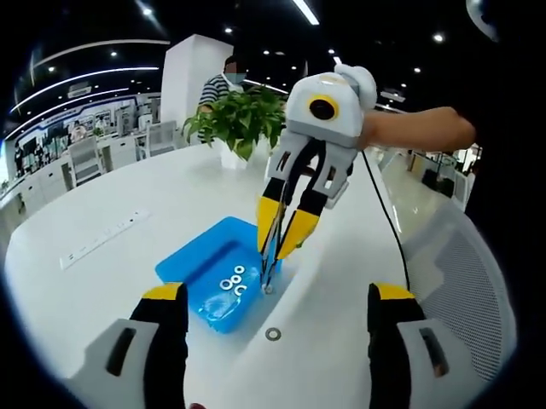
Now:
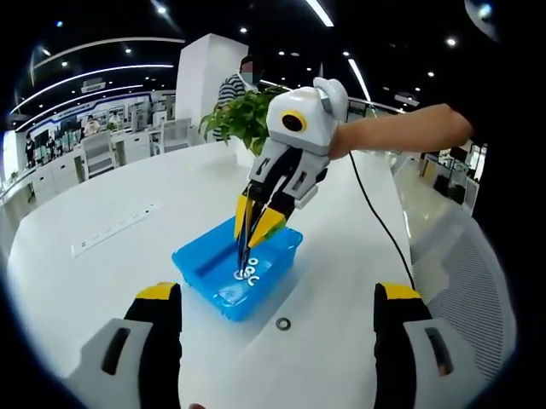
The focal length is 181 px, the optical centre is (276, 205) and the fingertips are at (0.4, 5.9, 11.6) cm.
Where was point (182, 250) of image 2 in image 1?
[167, 260]
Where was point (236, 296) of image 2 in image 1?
[224, 307]
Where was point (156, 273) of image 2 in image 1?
[141, 284]
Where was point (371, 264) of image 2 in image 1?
[367, 265]
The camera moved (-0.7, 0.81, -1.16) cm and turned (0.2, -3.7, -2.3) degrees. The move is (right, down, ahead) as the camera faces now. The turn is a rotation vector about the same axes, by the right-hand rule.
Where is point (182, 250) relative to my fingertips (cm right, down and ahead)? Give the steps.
In image 1: (167, 260)
Lens distortion: too large to triangulate
Depth by eye ≈ 22.3 cm
Right of the camera ≈ -13.2 cm
Down from the camera ≈ 6.3 cm
From the fingertips = (right, down, depth) - fingertips = (-13.2, 6.3, 22.3) - (0.4, 5.9, 11.6) = (-13.6, 0.4, 10.7) cm
Is that point where the fingertips would close? no
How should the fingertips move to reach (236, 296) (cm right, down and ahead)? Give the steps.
In image 1: (224, 307)
Lens distortion: too large to triangulate
Depth by eye ≈ 22.4 cm
Right of the camera ≈ -5.6 cm
Down from the camera ≈ 12.6 cm
From the fingertips = (right, down, depth) - fingertips = (-5.6, 12.6, 22.4) - (0.4, 5.9, 11.6) = (-6.0, 6.7, 10.8) cm
Is that point where the fingertips would close? no
